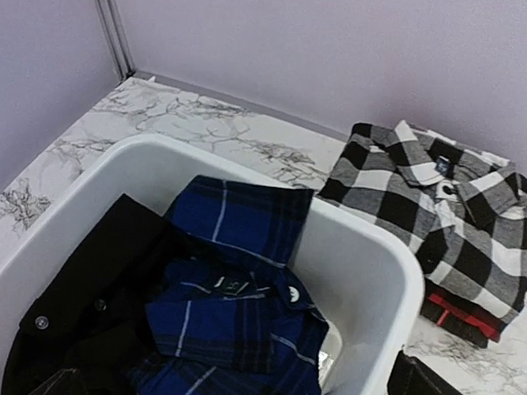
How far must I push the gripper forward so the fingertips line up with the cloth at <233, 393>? Approx. 3in.
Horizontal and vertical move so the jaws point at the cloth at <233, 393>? Right: 0in; down: 5in.
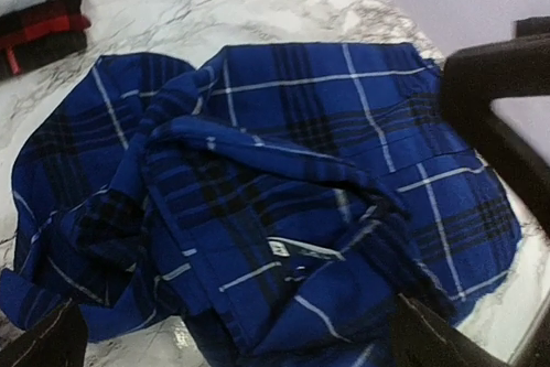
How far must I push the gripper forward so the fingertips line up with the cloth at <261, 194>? Approx. 3in.
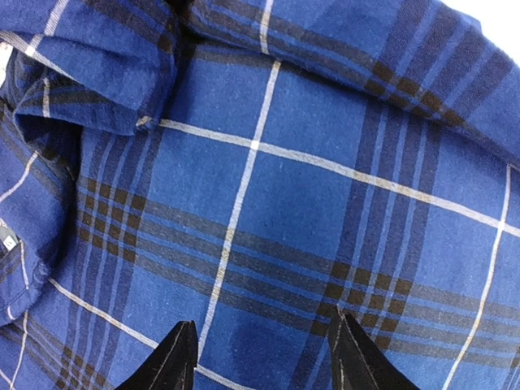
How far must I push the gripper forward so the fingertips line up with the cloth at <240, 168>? Approx. 2in.
